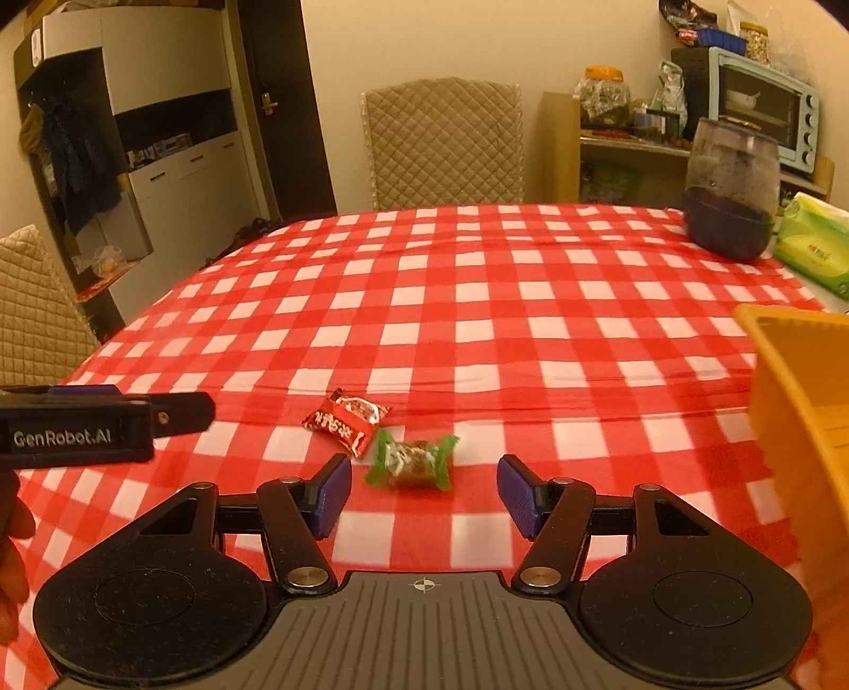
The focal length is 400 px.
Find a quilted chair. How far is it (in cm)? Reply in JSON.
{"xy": [443, 144], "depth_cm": 95.0}
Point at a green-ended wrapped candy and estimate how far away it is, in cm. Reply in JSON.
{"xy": [415, 462], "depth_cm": 19.1}
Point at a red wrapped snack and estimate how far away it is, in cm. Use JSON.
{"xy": [346, 421], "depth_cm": 21.8}
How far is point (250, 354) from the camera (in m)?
0.299
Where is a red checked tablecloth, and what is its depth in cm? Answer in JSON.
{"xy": [478, 319], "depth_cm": 30.2}
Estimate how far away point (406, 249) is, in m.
0.411
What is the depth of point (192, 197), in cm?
203.3
